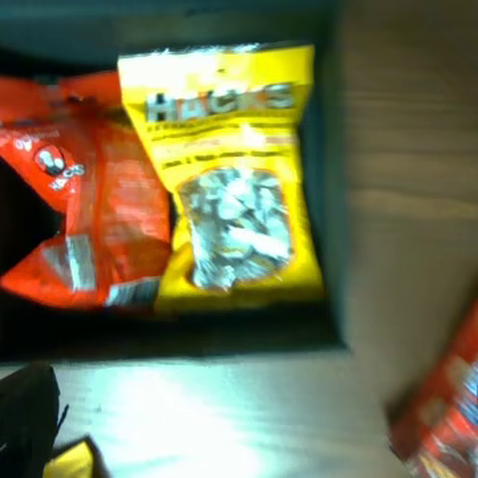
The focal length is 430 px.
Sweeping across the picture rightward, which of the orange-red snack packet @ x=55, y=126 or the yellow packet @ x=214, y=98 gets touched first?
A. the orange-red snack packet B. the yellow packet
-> A
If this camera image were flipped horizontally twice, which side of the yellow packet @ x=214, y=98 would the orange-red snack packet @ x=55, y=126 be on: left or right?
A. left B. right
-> A
